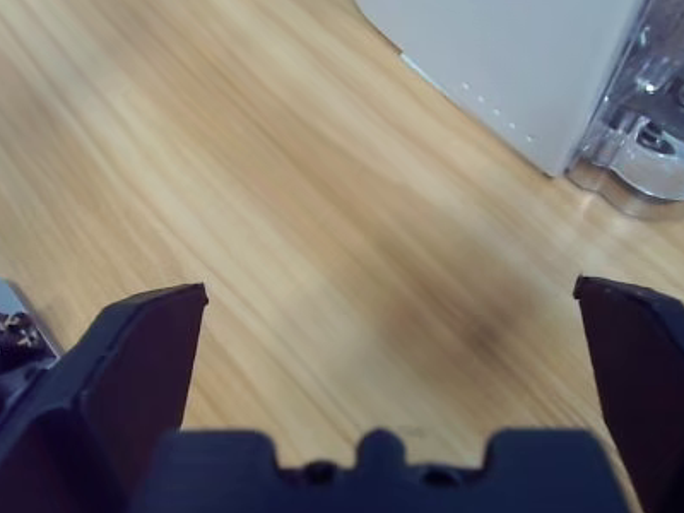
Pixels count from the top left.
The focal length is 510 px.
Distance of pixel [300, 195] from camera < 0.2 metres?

No.

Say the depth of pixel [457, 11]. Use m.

0.25

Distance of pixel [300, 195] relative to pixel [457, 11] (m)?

0.13

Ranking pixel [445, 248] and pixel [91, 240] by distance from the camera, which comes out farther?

pixel [91, 240]

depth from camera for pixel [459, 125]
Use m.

0.31

